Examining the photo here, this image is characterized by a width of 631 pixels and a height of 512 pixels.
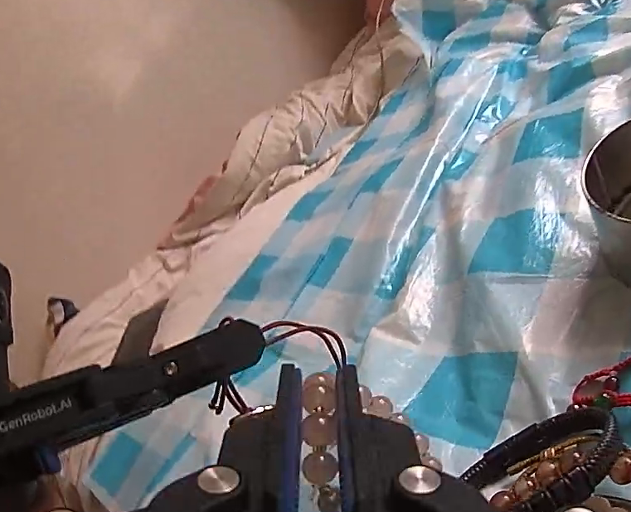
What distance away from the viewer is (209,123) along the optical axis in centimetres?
97.8

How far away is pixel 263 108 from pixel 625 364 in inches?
37.89

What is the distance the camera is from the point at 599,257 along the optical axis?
0.263 meters

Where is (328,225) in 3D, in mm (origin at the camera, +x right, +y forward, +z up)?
(13, 500, 30)

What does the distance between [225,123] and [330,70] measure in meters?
0.282

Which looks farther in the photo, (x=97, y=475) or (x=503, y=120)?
(x=503, y=120)

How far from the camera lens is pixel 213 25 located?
3.267 ft

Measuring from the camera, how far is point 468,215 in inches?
14.43

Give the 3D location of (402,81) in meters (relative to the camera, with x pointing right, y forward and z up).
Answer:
(0.138, 0.769, 0.277)

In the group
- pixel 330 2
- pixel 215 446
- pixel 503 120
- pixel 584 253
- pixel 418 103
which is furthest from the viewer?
pixel 330 2

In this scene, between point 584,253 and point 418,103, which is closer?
point 584,253

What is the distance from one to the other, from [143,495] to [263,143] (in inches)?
22.80

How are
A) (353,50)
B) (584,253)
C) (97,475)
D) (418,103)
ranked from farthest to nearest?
(353,50) > (418,103) > (97,475) > (584,253)

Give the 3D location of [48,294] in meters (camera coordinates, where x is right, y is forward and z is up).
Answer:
(-0.447, 0.770, -0.064)

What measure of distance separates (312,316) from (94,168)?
23.99 inches

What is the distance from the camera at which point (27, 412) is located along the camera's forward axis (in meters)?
0.134

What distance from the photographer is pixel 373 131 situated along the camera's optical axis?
0.654 meters

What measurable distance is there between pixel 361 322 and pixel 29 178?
67.5 centimetres

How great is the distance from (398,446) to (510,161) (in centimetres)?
33.6

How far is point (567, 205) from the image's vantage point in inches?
11.99

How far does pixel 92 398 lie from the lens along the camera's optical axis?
15.1 cm

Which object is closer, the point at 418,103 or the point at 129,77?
the point at 418,103

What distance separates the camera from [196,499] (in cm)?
7.1
